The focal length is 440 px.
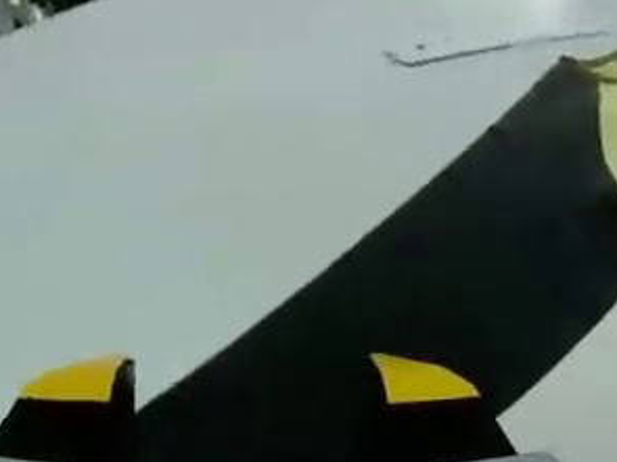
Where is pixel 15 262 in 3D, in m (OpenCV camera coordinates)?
(-0.201, 0.028, 0.260)

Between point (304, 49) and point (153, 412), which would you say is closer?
point (153, 412)

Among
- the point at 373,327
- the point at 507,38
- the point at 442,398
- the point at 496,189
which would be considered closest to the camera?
the point at 442,398

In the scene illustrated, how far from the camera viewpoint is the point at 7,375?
200 mm

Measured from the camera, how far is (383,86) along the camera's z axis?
0.36m

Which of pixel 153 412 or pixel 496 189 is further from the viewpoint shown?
pixel 496 189

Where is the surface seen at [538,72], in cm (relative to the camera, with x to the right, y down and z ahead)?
(21.7, -13.6, 35.2)

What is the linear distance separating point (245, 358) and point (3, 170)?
0.32 m

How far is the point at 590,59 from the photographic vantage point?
0.36 metres

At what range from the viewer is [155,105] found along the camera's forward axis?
38.3 centimetres

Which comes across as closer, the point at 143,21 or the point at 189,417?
the point at 189,417

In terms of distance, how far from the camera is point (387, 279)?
0.23 m

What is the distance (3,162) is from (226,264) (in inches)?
11.28

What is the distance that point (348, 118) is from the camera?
33.2cm

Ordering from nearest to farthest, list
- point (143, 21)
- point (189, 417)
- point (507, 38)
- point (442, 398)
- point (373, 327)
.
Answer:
1. point (442, 398)
2. point (189, 417)
3. point (373, 327)
4. point (507, 38)
5. point (143, 21)

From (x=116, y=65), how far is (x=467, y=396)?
1.711ft

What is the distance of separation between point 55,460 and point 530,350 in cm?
19.3

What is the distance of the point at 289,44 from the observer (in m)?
0.44

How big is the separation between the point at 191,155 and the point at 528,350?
261 millimetres

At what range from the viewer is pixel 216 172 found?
0.30 m

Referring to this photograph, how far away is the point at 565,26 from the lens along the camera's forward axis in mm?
417

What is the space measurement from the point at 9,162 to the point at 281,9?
0.38m

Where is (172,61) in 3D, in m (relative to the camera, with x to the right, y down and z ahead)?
(-0.150, -0.188, 0.454)
